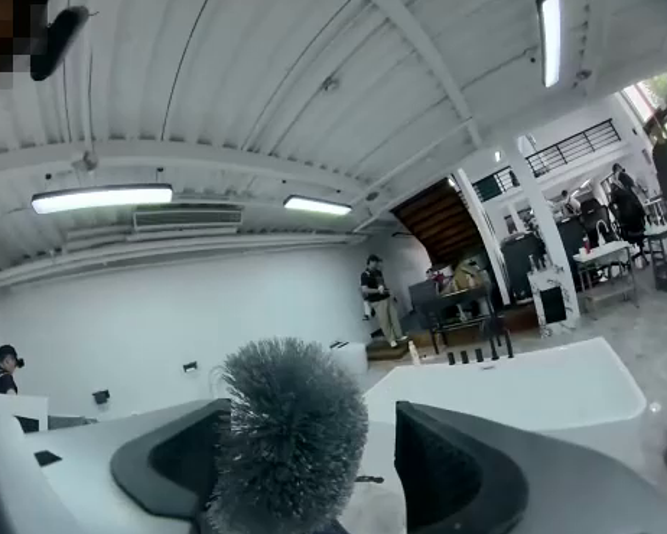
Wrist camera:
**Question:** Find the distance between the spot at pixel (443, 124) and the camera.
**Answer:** 239.6 cm from the camera.

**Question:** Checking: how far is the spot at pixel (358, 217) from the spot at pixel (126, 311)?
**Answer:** 391.1 cm

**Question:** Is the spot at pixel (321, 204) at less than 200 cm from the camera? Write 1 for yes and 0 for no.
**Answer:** 0

